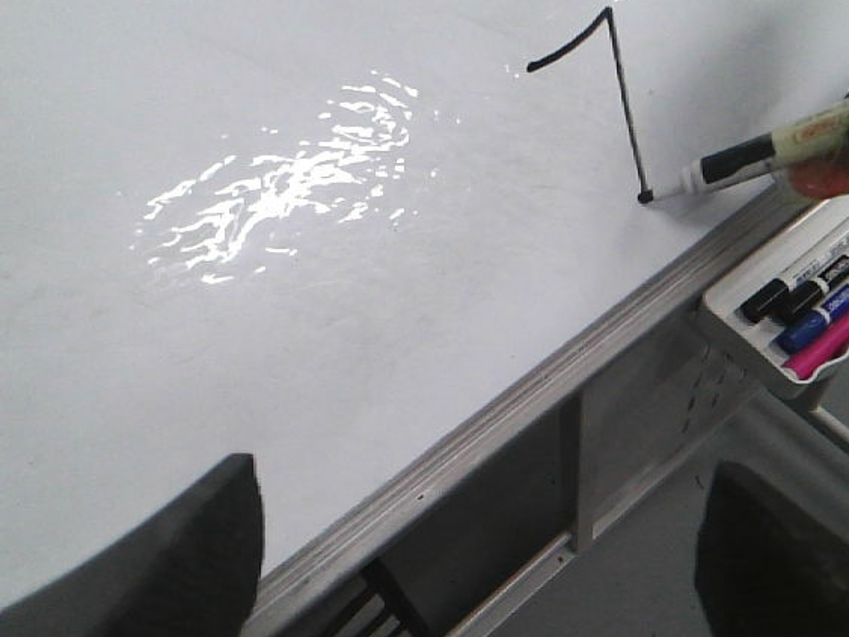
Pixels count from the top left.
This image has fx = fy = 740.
sideways offset of the whiteboard near column 306, row 219 from fingertips ... Left: 58 mm.
the whiteboard near column 306, row 219 up/down from approach axis (gripper frame) ... Up: 8 mm.
